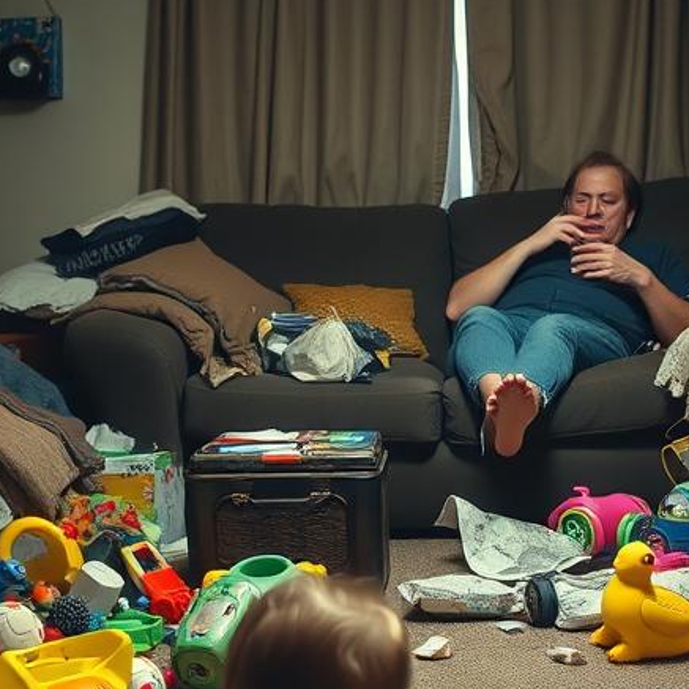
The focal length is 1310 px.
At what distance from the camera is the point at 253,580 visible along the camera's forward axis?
2180 mm

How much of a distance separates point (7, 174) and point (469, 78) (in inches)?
64.2

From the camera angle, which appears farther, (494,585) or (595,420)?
(595,420)

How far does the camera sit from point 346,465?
2.69m

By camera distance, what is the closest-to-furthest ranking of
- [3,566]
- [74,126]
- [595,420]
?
[3,566], [595,420], [74,126]

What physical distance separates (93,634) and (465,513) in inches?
53.2

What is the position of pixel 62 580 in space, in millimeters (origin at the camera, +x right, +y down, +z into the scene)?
(-545, 457, 2491)

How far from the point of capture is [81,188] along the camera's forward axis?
15.2 ft

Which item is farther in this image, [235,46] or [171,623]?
[235,46]

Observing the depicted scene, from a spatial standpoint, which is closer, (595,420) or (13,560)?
(13,560)

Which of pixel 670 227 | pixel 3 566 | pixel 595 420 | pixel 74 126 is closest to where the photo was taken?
pixel 3 566

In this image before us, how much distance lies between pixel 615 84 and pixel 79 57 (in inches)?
71.2

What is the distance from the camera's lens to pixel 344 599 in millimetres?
1020

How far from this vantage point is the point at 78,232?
12.7 ft

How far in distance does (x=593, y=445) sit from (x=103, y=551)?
4.13ft

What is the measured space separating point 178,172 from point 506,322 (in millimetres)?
1437

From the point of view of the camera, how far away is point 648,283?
359cm

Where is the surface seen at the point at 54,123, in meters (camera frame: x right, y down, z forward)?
(-1.01, -0.75, 4.65)

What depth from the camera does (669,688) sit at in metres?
2.06

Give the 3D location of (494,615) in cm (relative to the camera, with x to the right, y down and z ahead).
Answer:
(29, 53, 251)

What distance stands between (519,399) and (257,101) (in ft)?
5.81

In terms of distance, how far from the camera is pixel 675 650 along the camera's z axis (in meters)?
2.23

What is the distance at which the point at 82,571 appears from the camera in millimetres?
2365
